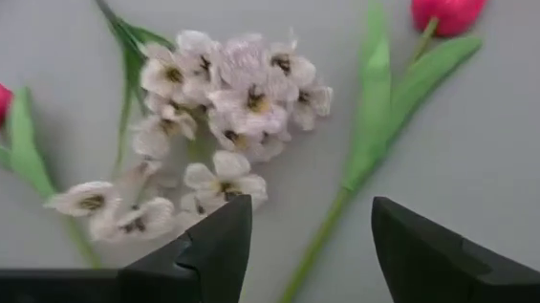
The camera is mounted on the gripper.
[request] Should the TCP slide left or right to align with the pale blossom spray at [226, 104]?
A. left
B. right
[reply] A
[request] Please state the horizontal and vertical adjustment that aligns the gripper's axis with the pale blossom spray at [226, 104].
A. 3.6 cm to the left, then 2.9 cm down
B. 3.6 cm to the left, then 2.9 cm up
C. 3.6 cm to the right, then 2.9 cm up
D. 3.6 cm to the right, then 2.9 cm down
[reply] B
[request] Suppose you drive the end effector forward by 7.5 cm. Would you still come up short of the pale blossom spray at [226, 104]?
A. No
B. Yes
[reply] A
